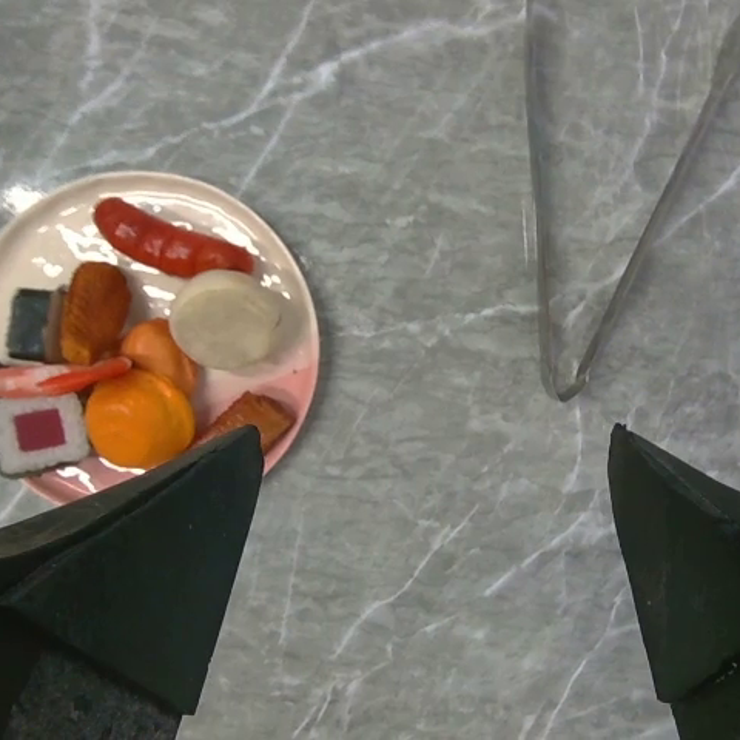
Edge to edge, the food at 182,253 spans 2.7 cm.
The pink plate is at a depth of 35.9 cm.
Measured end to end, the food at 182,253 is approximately 8.5 cm.
